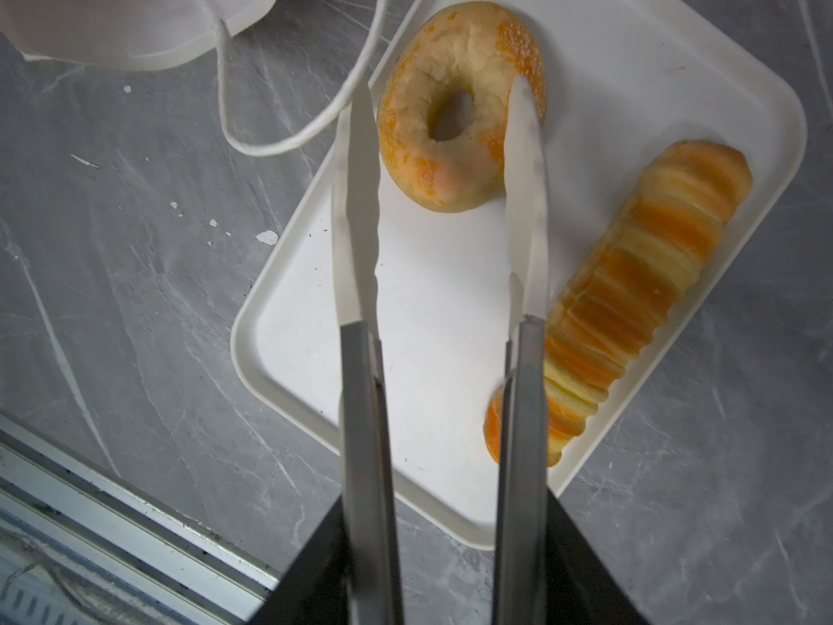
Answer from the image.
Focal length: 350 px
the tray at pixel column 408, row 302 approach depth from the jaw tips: 5.2 in.
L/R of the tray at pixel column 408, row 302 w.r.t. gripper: Left.
